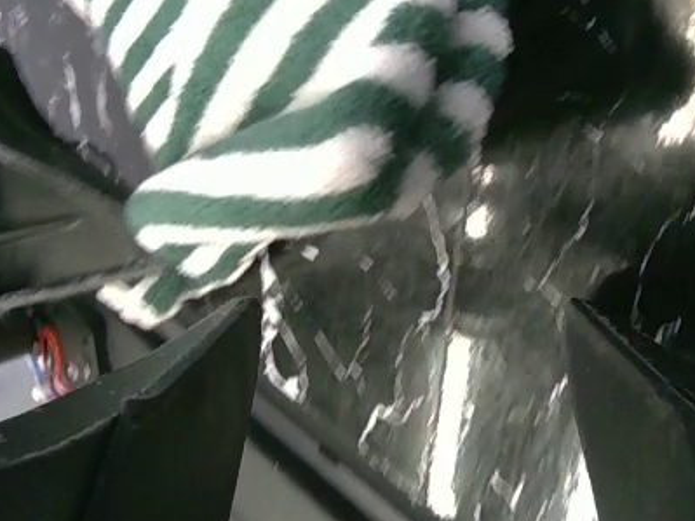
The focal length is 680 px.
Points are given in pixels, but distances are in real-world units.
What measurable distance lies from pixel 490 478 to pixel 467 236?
2.79 inches

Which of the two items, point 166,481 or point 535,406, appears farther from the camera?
point 535,406

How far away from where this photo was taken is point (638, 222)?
13.3cm

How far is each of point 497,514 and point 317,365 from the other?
0.080m

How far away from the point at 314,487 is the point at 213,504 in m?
0.166

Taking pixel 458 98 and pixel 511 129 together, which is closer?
pixel 458 98

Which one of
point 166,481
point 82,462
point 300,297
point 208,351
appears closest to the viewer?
point 82,462

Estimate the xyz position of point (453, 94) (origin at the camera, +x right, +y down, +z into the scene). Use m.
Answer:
(0.019, -0.030, 0.122)

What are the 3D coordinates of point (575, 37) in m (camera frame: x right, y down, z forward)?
(0.046, -0.045, 0.131)

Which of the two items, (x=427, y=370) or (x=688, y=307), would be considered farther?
(x=427, y=370)

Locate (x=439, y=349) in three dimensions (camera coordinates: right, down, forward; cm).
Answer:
(2.6, 2.5, 19.1)

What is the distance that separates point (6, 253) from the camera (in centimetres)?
24.3

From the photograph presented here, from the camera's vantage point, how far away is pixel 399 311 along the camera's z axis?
0.199 m

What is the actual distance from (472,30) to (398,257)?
8.4 centimetres

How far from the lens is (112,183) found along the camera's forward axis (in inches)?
9.95

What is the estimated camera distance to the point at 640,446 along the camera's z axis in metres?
0.092

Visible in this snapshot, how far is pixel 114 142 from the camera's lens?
0.317 meters

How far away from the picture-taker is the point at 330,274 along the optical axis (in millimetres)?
220

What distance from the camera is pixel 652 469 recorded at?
8.8 cm

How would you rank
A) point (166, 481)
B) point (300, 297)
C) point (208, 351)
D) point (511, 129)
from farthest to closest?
1. point (300, 297)
2. point (511, 129)
3. point (208, 351)
4. point (166, 481)

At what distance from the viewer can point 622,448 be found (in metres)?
0.101

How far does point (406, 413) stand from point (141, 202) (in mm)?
99

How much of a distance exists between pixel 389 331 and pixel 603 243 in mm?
81
